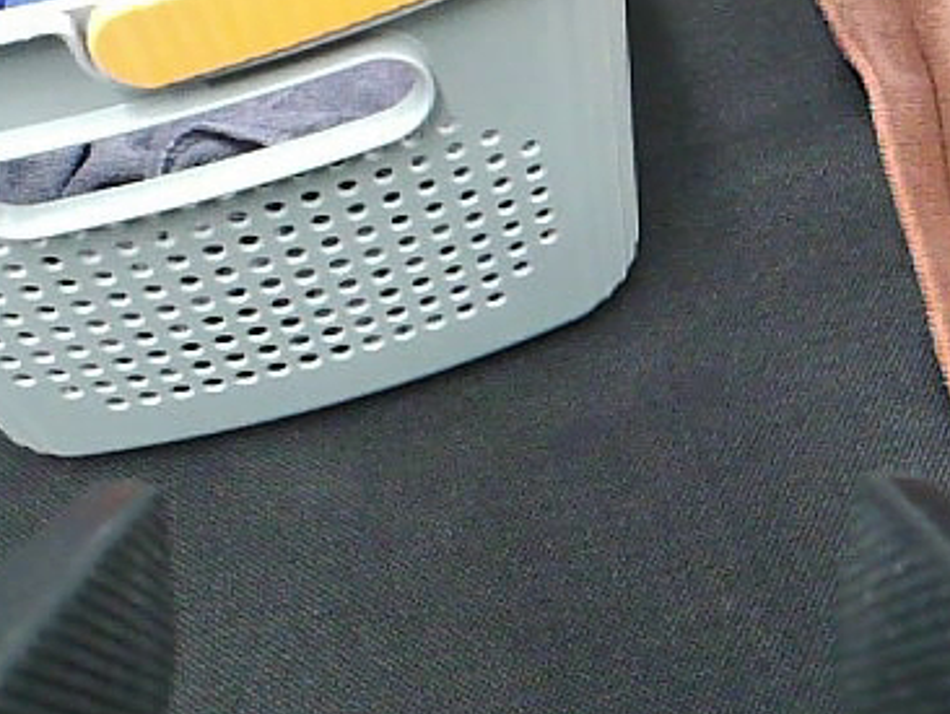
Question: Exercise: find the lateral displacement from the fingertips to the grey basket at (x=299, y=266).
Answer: left: 2.1 in

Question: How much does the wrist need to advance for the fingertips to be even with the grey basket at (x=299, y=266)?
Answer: 9.4 in

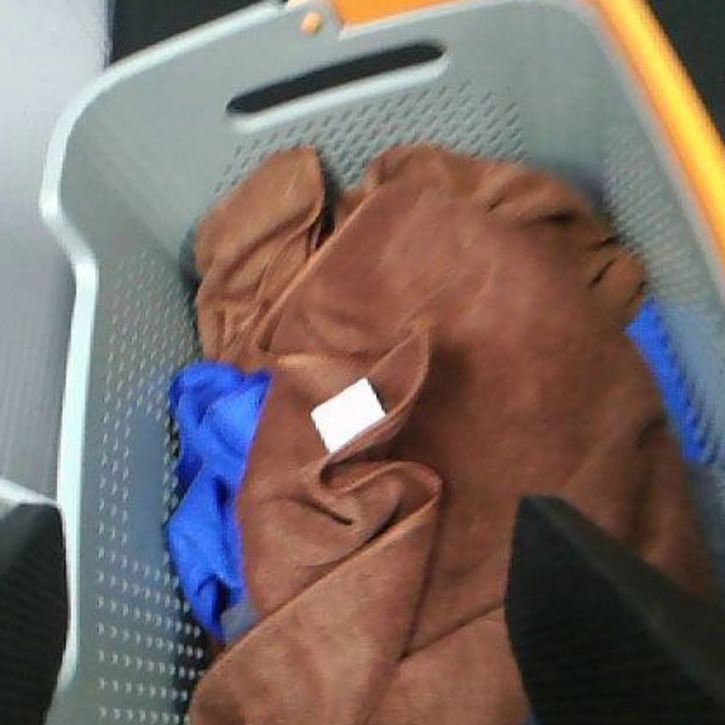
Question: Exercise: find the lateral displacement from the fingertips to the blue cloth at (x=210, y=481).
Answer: left: 1.3 in

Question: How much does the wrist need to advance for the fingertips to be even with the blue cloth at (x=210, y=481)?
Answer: 10.8 in

